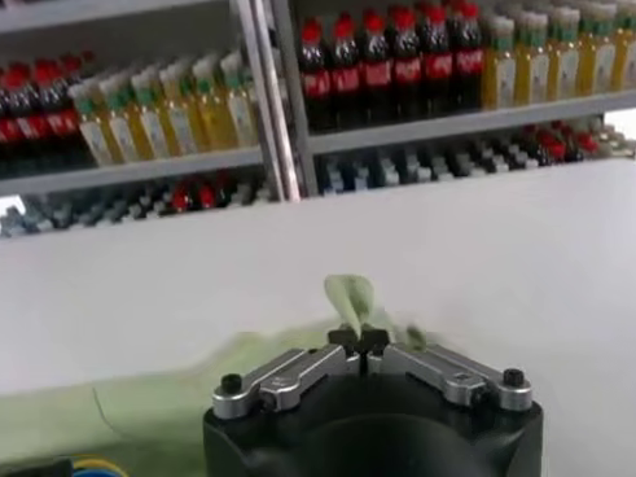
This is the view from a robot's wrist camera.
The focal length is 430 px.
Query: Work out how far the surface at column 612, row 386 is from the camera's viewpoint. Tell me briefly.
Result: 9.4 inches, roughly.
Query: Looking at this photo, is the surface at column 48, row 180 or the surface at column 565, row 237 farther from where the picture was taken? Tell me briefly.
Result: The surface at column 48, row 180, by depth.
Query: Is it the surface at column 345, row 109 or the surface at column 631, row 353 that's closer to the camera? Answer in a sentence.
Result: The surface at column 631, row 353 is in front.
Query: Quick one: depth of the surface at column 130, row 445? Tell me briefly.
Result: Depth: 10.1 inches.
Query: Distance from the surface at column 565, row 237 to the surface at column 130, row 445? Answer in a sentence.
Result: The distance is about 14.8 inches.
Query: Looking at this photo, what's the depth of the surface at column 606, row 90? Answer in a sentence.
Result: Its depth is about 37.8 inches.
